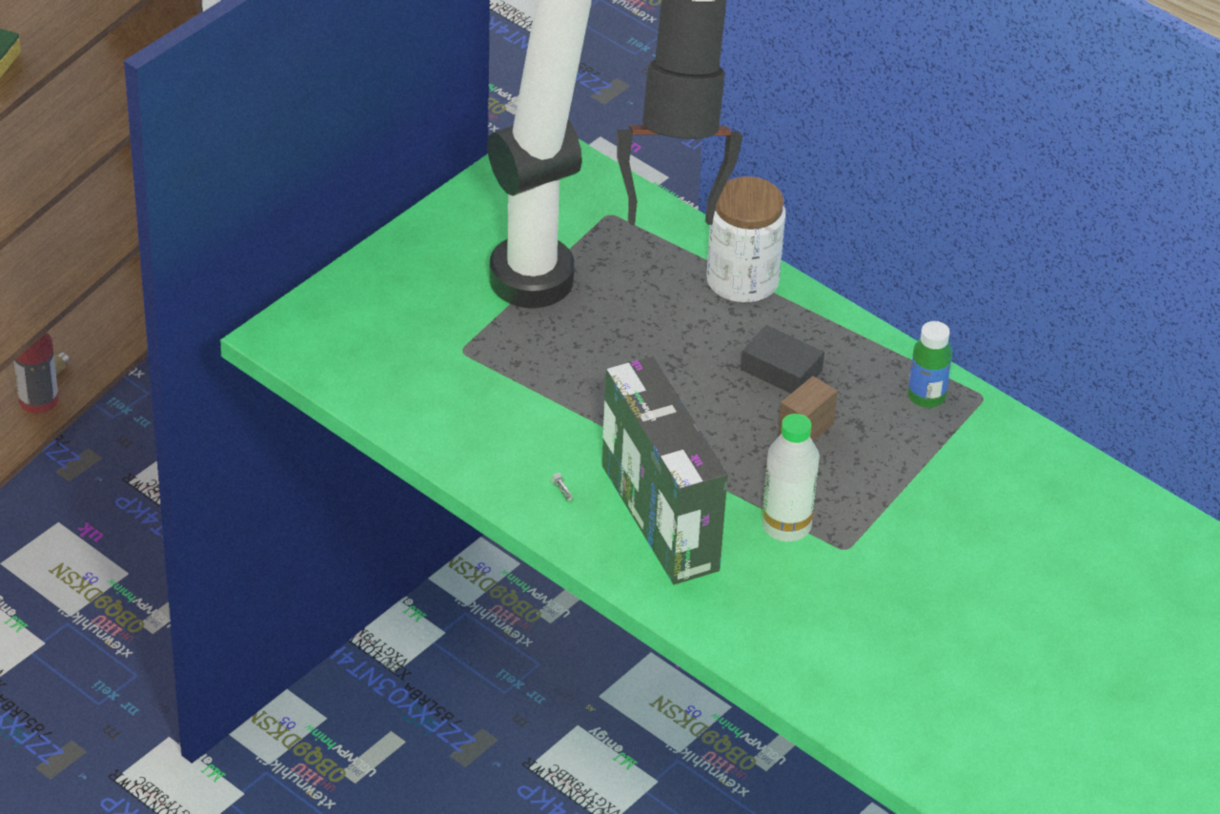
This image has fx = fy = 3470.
what is distance of the jar seen at 746,240 to the camera
No need to be exact.
3.9 metres.
What is the Euclidean distance between the jar seen at 746,240 and the spot at 506,132? No need to be exact.
0.3 metres.
what is distance of the bottle seen at 930,366 to the camera
No need to be exact.
3.8 metres.
